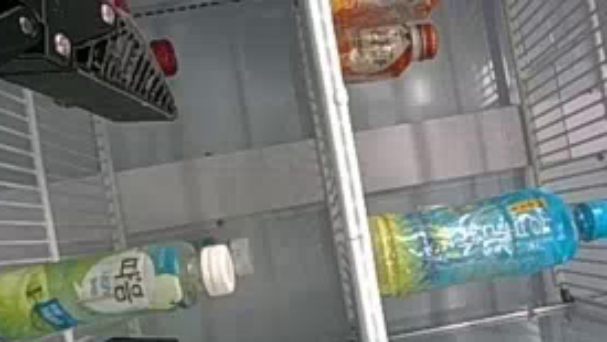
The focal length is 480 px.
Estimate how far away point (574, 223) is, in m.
0.36
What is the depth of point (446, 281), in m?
0.36
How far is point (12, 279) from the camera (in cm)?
35.7
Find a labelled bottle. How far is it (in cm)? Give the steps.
Location: (510, 234)
Opposite edges: (490, 198), (503, 274)
Apparent span = sqrt((503 - 490)^2 + (274 - 198)^2) = 77 px
Actual span: about 5.9 cm
Depth = focal length * actual span / apparent span = 480 * 5.9 / 77 = 36.8 cm
